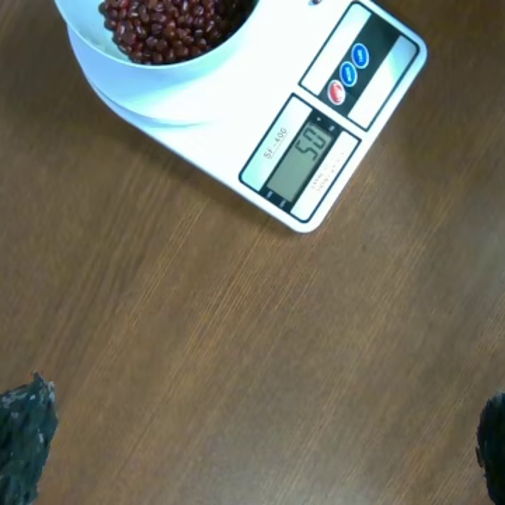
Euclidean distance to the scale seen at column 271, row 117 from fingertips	235 millimetres.
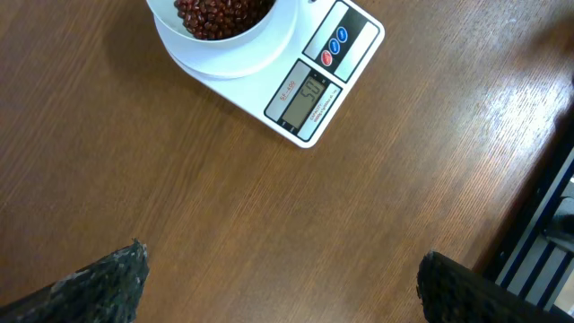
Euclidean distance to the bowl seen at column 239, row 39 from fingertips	206 millimetres.
